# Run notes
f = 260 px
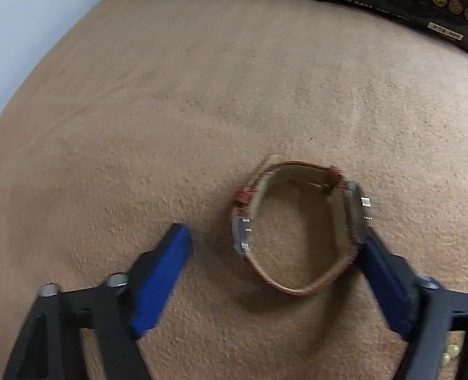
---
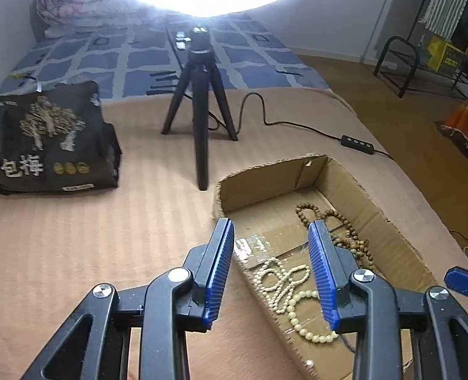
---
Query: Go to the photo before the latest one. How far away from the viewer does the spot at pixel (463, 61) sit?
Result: Estimated at 0.158 m.
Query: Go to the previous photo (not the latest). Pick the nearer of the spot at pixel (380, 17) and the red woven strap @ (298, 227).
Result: The red woven strap @ (298, 227), I think.
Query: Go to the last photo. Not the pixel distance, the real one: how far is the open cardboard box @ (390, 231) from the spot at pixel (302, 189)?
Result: The distance is about 0.138 m.
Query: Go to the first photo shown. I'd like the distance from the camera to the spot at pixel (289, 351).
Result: Depth: 0.095 m.
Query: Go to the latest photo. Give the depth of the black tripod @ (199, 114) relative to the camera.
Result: Estimated at 0.307 m.
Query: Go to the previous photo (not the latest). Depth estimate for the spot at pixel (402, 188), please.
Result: About 0.117 m from the camera.
